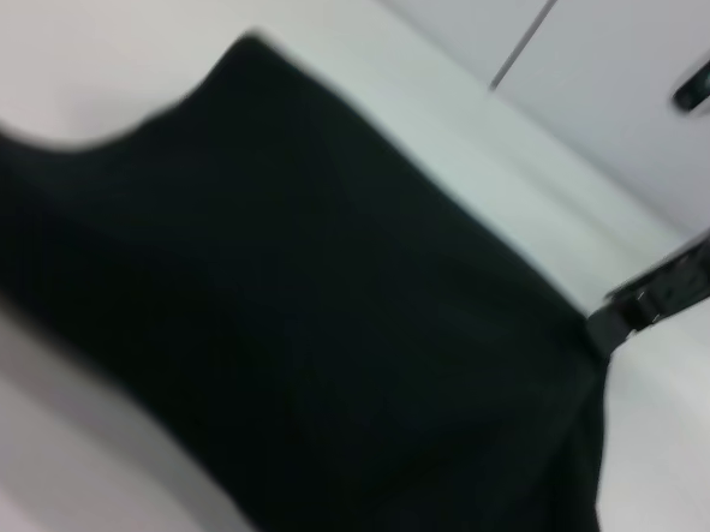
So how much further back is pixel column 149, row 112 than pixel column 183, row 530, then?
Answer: about 15.8 centimeters
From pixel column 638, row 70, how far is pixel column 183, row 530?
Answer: about 69.7 centimeters
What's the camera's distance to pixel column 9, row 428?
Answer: about 18.1 centimeters
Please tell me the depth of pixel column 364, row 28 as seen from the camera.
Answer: about 69.8 centimeters
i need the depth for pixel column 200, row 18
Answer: about 47.7 centimeters
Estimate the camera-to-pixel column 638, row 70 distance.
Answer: about 74.2 centimeters
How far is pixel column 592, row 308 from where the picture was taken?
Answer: about 45.5 centimeters
